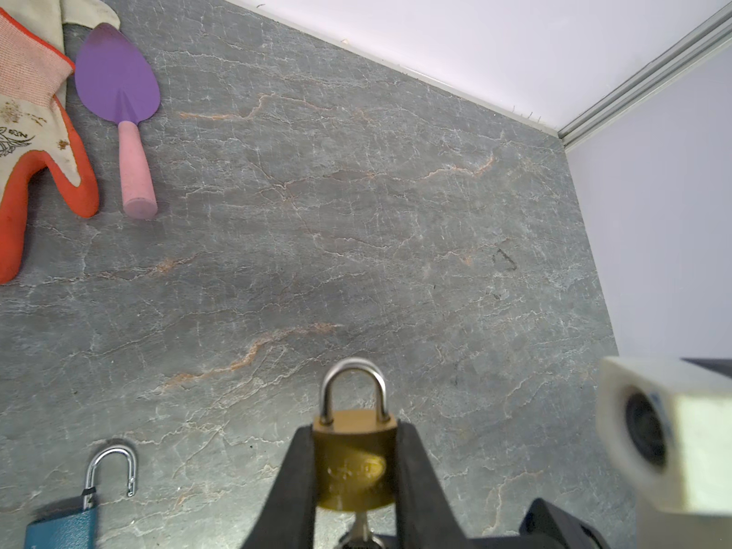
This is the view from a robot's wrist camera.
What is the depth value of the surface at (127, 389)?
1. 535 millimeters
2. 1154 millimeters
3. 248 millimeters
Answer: 3. 248 millimeters
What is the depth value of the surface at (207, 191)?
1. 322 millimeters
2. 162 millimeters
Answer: 1. 322 millimeters
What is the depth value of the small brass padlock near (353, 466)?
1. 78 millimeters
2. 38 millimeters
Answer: 1. 78 millimeters
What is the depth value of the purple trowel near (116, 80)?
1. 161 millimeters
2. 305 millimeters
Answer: 2. 305 millimeters
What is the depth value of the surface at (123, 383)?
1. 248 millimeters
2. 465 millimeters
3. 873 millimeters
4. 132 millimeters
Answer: 1. 248 millimeters
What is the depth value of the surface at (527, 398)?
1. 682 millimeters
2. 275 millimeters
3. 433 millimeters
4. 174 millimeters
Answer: 3. 433 millimeters
